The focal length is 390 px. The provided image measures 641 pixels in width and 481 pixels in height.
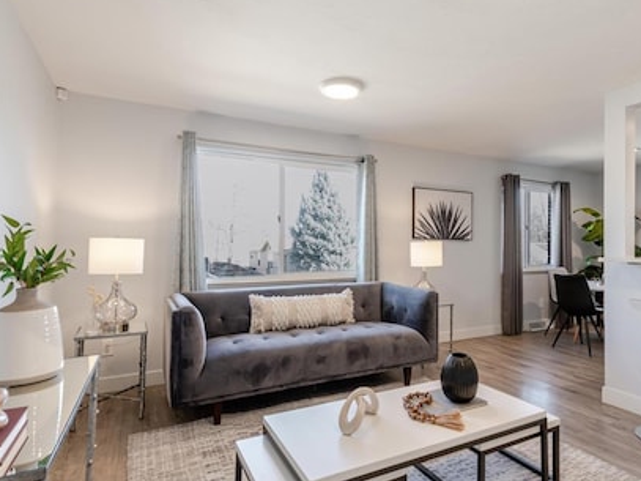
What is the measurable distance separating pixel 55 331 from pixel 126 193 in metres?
2.26

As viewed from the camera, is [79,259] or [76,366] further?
[79,259]

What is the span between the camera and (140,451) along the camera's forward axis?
2.40 m

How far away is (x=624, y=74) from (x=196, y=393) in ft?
11.8

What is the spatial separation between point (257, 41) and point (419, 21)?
950mm

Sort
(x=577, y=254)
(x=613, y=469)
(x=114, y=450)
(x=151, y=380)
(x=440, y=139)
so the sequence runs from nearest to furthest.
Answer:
(x=613, y=469) < (x=114, y=450) < (x=151, y=380) < (x=440, y=139) < (x=577, y=254)

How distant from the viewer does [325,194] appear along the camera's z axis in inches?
167

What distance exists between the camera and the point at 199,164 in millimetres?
3754

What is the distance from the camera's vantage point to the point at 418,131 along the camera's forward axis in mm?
4023

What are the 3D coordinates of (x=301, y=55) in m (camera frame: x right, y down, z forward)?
(-0.09, -1.16, 2.49)

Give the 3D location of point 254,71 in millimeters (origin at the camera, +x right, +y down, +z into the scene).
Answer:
(-426, -1164, 2765)

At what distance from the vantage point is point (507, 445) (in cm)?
162

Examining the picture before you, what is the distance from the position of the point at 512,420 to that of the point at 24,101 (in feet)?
10.0

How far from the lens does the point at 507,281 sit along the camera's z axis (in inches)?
194

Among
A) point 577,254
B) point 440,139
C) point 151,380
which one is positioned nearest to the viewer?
point 151,380

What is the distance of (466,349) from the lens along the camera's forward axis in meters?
4.33

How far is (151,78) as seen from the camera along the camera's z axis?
117 inches

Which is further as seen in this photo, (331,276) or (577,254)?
(577,254)

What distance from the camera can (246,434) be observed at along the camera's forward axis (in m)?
2.53

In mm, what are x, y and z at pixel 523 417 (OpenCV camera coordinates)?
(944, 812, 1682)

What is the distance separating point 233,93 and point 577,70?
2522 millimetres

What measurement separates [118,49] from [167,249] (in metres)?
1.63

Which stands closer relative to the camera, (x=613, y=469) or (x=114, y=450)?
(x=613, y=469)
